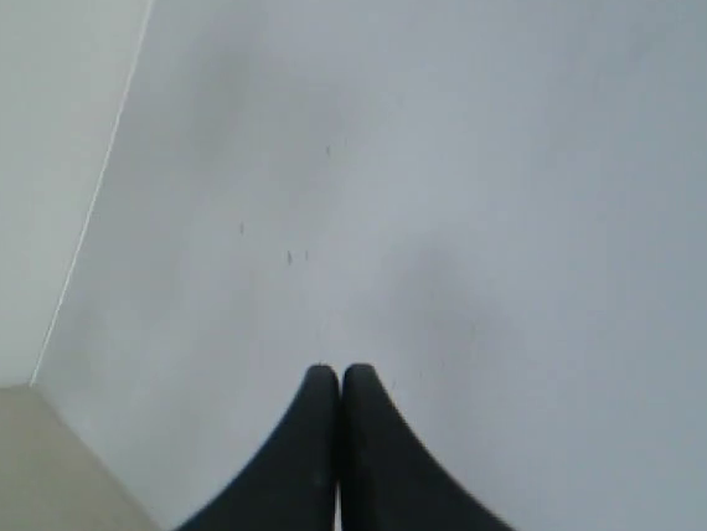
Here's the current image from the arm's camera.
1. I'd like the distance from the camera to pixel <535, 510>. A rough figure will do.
It's 0.53 meters away.
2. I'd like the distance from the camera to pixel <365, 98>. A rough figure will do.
It's 0.63 meters away.
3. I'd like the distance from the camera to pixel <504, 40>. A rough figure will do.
It's 0.55 meters away.
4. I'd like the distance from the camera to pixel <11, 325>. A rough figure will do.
It's 0.95 meters away.
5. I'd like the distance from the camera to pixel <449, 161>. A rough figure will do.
It's 0.58 meters away.
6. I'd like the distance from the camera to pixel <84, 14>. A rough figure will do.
It's 0.80 meters away.
